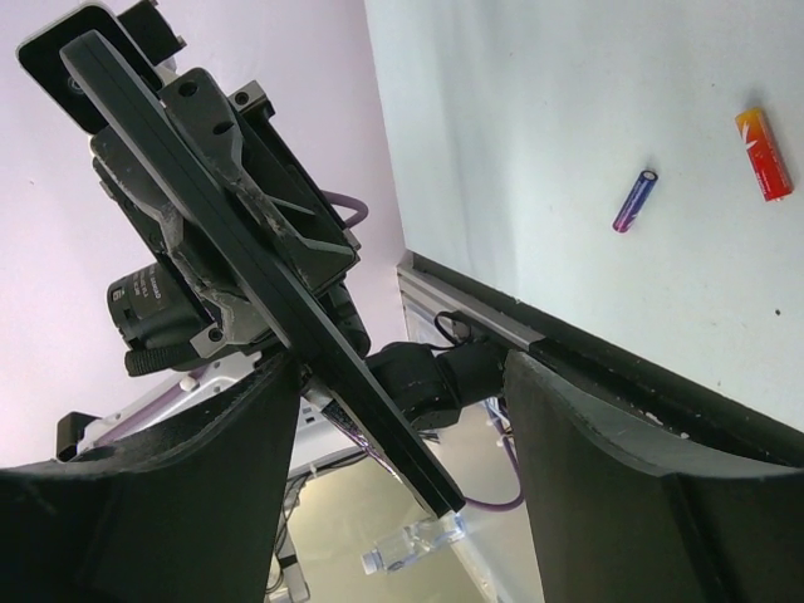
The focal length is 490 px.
Input: Lateral shift needed to align the end effector with the purple-blue battery located at (x=643, y=185), in centimeters?
Output: right 14.1 cm
Input: Test item: indicate whether the red-orange battery located at (x=758, y=137) is located left or right of the gripper.
Output: right
Input: Estimate the camera's range to the red-orange battery located at (x=758, y=137). Measure in centimeters.
Output: 22.3 cm
Input: how far in front of the tool tip is the purple-blue battery located at (x=643, y=185), along the approach
Measure in centimeters.
Output: 15.6 cm
